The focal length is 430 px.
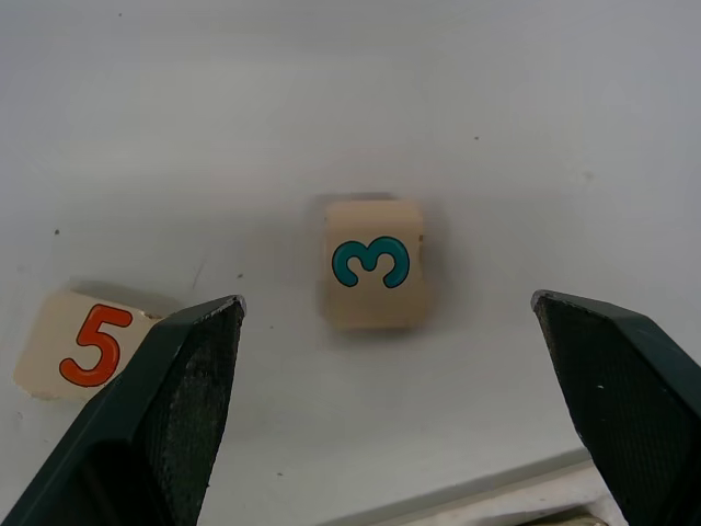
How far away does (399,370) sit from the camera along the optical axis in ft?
0.419

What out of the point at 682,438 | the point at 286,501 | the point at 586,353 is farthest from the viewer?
the point at 286,501

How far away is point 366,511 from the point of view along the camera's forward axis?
4.77 inches

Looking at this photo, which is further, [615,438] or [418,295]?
[418,295]

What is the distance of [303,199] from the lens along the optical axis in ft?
0.455

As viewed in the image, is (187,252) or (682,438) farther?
(187,252)

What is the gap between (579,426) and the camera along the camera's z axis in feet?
0.272

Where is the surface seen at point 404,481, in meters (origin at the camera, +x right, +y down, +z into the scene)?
(0.016, 0.063, 0.123)

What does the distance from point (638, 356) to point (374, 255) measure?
0.077 metres

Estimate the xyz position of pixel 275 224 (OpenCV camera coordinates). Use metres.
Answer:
(-0.024, -0.012, 0.137)

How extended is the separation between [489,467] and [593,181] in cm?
9.6

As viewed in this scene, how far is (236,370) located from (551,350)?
84 mm

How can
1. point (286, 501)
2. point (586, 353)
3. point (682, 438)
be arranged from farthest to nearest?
point (286, 501), point (586, 353), point (682, 438)

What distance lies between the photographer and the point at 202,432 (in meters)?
0.074

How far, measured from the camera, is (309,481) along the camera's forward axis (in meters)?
0.120

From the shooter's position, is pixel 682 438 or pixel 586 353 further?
pixel 586 353

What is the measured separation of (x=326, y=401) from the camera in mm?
125

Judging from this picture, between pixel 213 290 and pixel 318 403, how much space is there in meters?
0.046

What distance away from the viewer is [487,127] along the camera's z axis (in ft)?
0.473

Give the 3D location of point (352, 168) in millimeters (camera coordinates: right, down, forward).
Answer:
(1, -30, 141)

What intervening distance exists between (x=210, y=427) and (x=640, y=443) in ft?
0.235

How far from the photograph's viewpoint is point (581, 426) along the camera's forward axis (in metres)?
0.083
